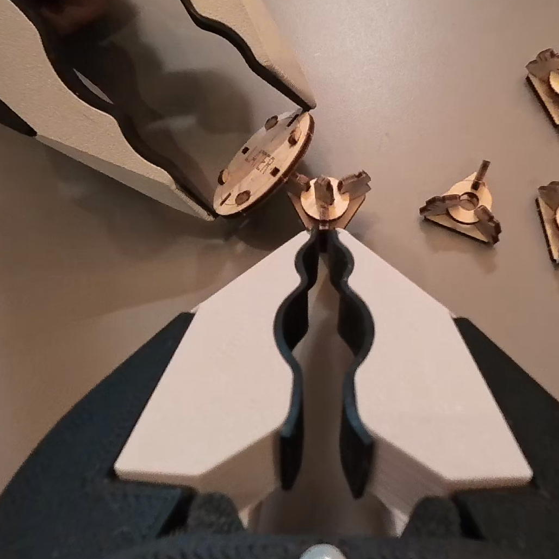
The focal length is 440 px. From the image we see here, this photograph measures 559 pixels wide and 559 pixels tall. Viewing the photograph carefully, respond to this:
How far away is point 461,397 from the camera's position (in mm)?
73

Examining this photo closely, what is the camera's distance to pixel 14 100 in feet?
0.485

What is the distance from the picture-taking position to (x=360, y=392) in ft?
0.250

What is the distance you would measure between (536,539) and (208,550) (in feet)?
0.136

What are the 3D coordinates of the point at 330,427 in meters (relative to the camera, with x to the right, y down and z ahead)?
(0.022, 0.056, 0.168)

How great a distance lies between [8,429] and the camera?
0.197m

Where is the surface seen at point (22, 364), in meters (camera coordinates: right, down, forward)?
(-0.106, 0.036, 0.202)

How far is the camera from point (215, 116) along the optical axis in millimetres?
205

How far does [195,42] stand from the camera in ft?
0.706

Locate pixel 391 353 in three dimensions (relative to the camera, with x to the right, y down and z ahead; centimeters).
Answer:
(2.3, 1.4, 8.3)

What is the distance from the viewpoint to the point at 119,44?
22.4 centimetres

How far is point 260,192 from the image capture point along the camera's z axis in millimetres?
156

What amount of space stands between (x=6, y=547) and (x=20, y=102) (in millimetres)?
134

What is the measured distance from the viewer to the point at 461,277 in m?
0.167
